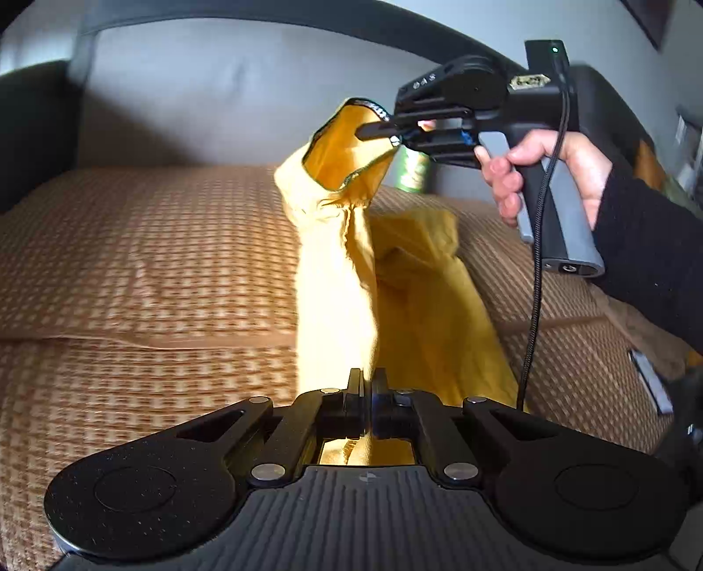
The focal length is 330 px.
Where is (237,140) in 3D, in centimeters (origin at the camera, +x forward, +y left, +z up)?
(58.7, 25.8, 31.8)

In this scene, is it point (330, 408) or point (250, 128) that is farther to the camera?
point (250, 128)

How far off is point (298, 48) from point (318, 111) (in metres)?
0.15

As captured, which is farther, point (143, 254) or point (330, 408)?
point (143, 254)

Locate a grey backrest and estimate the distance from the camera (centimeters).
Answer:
(228,87), 52.0 centimeters

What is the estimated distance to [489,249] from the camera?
516 millimetres

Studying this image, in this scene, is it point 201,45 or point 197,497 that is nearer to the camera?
point 197,497

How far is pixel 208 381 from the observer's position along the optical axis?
0.22 meters

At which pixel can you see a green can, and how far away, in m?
[413, 169], 0.665 m

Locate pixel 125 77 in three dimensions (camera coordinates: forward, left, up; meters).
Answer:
(0.423, 0.494, 0.450)

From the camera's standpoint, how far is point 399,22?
53.6 cm

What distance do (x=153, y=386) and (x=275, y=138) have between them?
572mm

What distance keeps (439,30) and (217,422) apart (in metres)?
0.84

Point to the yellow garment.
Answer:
[337, 282]

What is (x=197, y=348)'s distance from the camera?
237 mm

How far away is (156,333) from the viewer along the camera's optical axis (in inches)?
9.11

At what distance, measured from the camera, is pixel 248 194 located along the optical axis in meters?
0.44

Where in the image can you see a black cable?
[534,307]

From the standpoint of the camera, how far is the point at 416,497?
0.167 ft

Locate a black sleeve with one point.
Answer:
(651, 251)

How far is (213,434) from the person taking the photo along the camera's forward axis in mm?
75

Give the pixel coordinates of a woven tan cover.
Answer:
(145, 264)

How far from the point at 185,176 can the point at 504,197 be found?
47.3 centimetres
